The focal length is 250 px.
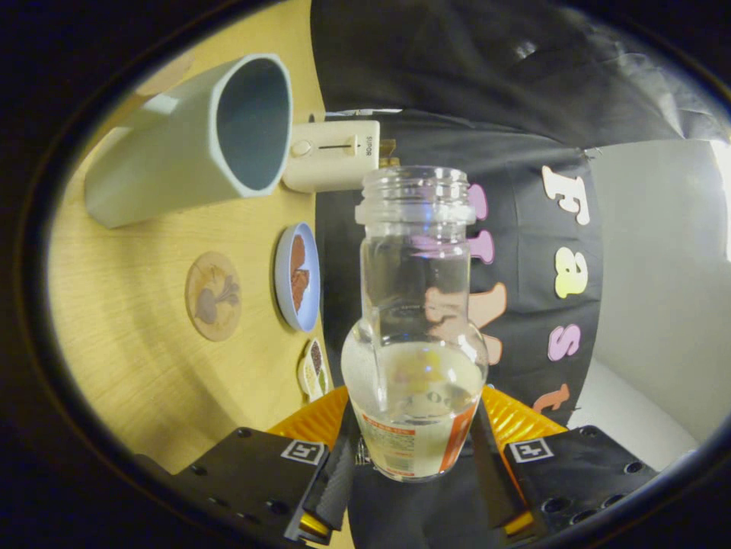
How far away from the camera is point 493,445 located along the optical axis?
0.064m

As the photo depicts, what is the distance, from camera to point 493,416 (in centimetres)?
8.7

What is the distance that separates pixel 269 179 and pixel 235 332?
0.211 m

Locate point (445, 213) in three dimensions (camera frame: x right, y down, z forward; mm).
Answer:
(25, -23, 74)

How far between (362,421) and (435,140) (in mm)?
1039

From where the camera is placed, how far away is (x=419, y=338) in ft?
0.271

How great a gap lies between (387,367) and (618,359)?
181.1cm

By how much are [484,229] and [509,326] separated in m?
0.465

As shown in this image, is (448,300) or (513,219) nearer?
(448,300)

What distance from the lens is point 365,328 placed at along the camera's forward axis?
0.093 m

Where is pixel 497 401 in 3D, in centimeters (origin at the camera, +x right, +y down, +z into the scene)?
(6.4, 7.5, 9.9)

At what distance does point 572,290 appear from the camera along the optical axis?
2.943 feet

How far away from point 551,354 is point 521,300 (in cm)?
39.4

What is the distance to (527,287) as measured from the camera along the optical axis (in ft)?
2.861

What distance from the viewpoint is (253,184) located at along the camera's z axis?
0.343 ft

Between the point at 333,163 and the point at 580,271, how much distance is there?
1.250 metres

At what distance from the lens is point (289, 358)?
39.0 centimetres

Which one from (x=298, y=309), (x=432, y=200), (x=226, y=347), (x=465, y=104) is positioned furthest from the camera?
(x=465, y=104)

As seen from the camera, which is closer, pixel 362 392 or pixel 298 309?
pixel 362 392

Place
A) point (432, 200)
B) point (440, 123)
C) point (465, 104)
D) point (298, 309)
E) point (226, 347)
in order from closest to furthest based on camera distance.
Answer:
point (432, 200) → point (226, 347) → point (298, 309) → point (465, 104) → point (440, 123)

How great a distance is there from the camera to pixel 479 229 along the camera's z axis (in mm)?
855

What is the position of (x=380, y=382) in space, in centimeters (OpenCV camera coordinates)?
(0.4, 4.5, 8.4)

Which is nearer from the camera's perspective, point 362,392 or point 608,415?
point 362,392
